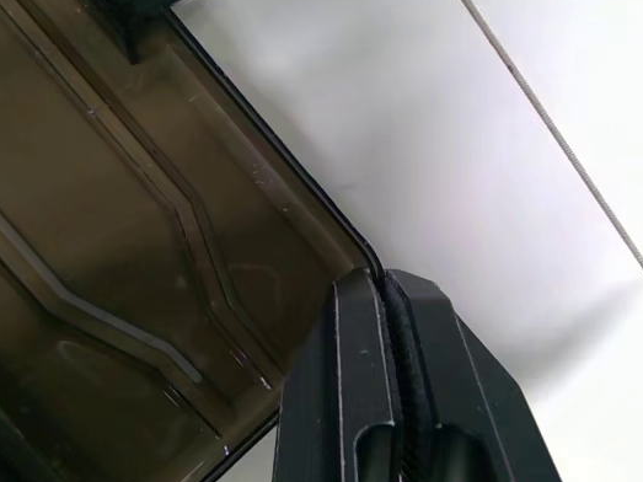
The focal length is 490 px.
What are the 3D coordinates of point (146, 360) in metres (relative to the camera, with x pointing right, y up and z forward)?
(-0.035, -0.024, 0.094)

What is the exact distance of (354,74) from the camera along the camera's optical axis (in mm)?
118

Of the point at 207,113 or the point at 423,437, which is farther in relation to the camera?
the point at 207,113

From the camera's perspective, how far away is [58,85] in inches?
4.05

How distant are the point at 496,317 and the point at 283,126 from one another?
66mm

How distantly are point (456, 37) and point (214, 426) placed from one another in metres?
0.11

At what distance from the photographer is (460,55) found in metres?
0.13

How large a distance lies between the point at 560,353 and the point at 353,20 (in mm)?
94

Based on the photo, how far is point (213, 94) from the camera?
0.11 meters

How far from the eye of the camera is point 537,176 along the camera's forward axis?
0.406 ft

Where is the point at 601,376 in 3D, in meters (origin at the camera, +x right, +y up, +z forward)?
(0.066, -0.032, 0.114)

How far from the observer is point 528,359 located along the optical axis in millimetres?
110

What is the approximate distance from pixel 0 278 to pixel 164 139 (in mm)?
43

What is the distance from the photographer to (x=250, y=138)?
10.6cm

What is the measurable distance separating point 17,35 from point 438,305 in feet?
0.34

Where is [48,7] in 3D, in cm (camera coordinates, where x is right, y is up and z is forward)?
(-6.0, 5.1, 10.5)

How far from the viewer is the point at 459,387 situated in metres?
0.06

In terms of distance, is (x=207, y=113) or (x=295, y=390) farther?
(x=207, y=113)

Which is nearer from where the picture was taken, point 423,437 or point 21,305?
point 423,437

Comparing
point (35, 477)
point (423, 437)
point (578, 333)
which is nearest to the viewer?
point (423, 437)

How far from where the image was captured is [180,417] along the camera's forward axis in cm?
9.3

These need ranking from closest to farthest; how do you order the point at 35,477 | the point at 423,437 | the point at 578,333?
1. the point at 423,437
2. the point at 35,477
3. the point at 578,333

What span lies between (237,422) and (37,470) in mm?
37
